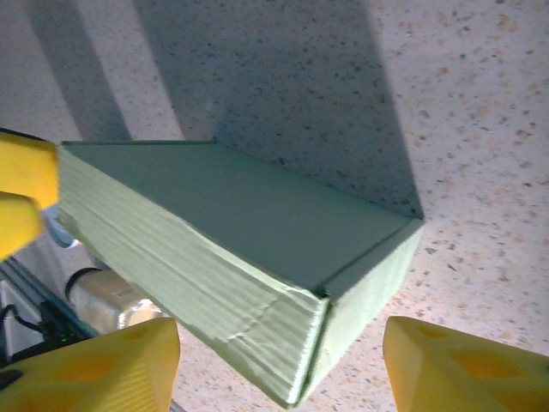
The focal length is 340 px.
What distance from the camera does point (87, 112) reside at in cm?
33.6

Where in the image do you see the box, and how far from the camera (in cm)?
[241,257], 10.1 cm

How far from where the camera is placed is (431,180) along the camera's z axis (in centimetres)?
15.8

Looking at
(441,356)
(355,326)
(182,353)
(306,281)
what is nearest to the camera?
(441,356)

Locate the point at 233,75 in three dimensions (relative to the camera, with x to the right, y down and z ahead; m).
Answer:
(-0.027, -0.087, 0.218)

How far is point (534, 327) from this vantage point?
0.144 metres

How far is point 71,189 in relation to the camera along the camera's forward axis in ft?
0.500

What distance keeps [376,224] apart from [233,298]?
0.077 m

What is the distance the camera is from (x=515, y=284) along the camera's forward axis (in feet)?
0.477

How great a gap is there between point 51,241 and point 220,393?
0.326 metres

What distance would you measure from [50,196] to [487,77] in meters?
0.224

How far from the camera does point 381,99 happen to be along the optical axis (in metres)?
0.166

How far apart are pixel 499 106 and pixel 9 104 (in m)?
0.565

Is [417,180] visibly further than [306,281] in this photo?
Yes

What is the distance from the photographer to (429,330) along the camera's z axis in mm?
80

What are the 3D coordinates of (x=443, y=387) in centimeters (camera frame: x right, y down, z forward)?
(3.1, 3.3, 6.2)

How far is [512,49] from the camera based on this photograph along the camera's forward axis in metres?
0.133

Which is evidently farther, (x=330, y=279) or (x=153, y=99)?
(x=153, y=99)
